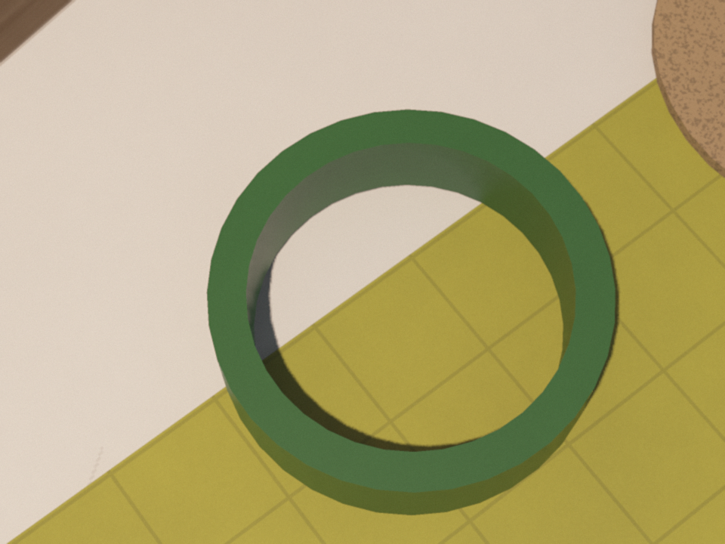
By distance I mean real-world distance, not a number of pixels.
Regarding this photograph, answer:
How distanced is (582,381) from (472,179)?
62 mm

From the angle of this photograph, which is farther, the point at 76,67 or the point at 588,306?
the point at 76,67

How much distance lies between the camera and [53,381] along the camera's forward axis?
1.153 feet

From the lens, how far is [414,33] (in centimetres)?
38.6

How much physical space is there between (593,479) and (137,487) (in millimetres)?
108

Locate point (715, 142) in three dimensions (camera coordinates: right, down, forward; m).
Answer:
(0.090, -0.033, 0.368)

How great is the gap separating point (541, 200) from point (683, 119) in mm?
55

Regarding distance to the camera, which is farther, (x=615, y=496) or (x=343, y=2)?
(x=343, y=2)

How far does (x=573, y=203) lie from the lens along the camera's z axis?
34.0 centimetres

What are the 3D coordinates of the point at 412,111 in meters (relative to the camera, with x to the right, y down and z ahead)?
(0.012, -0.039, 0.349)

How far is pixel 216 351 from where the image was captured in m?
0.33

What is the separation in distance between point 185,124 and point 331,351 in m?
0.07

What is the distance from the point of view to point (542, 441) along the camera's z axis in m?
0.32

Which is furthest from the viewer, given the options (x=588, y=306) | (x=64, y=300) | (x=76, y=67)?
(x=76, y=67)

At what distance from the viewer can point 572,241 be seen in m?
0.34

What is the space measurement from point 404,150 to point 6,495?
126 millimetres

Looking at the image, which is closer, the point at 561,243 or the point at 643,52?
the point at 561,243

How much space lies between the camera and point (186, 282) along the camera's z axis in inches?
14.20

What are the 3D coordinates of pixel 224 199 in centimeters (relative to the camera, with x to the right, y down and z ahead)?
(-3.5, -1.9, 36.9)

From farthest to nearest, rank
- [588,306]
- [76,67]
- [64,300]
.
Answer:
1. [76,67]
2. [64,300]
3. [588,306]

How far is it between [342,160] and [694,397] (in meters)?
0.10

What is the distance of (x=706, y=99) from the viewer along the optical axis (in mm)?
372

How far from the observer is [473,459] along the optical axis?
0.32 m
